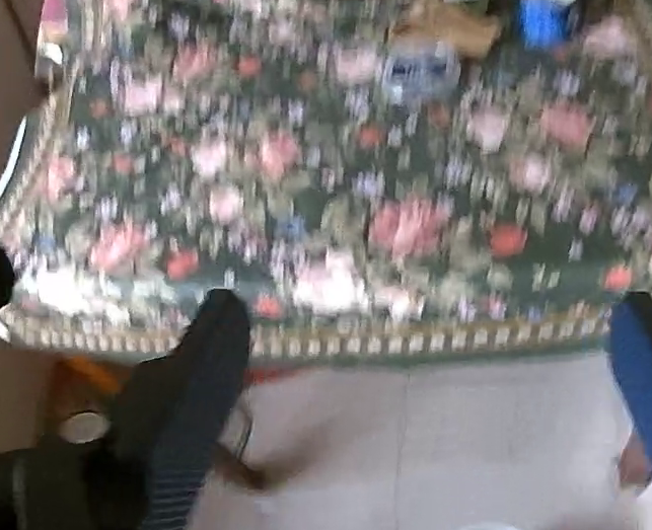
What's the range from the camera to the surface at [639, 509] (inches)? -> 36.3 inches
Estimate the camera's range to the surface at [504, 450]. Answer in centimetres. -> 106.6 centimetres
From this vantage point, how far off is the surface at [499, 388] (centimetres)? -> 113.9 centimetres
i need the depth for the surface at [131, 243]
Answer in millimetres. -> 542 millimetres
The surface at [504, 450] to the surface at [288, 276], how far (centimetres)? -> 75.8 centimetres
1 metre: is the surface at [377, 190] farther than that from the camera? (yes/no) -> No
